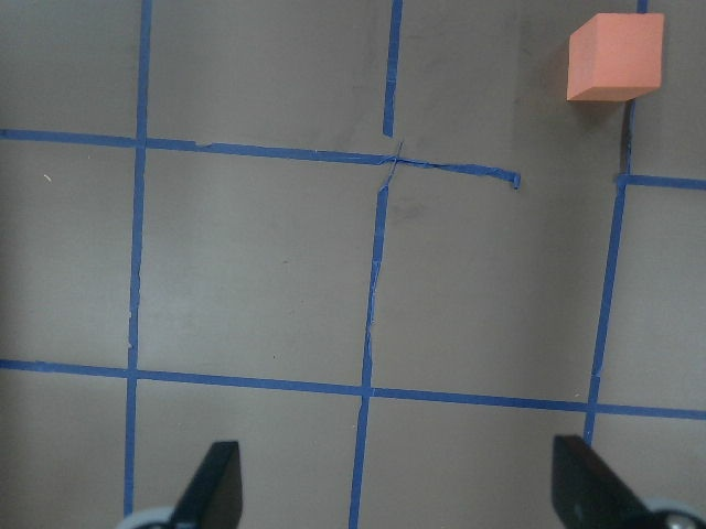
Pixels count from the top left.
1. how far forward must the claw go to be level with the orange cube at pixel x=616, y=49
12.1 inches.
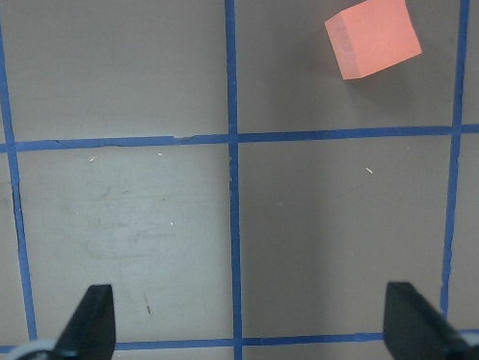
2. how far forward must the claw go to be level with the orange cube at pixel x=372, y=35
11.2 inches.
